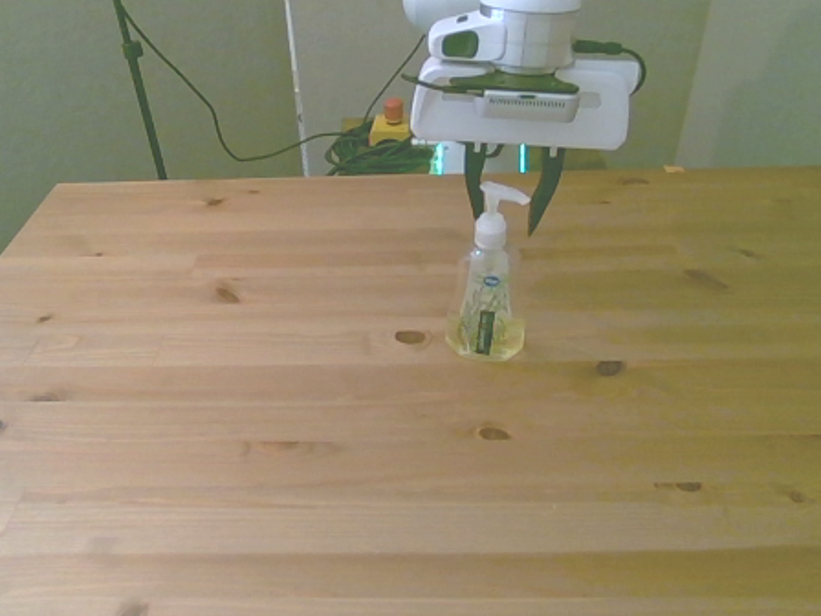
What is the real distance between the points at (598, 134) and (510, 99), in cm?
8.6
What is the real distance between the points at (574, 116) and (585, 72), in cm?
4.0
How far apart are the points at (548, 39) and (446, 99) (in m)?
0.105
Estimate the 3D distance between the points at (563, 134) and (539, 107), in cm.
3.4
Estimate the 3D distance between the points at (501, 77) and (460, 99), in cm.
4.2
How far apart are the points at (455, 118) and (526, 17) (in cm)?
11.3
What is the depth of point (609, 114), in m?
0.644
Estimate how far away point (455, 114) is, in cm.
66.0
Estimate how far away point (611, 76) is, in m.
0.629
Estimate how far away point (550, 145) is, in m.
0.673
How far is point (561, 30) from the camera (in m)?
0.599
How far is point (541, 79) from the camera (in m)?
0.627
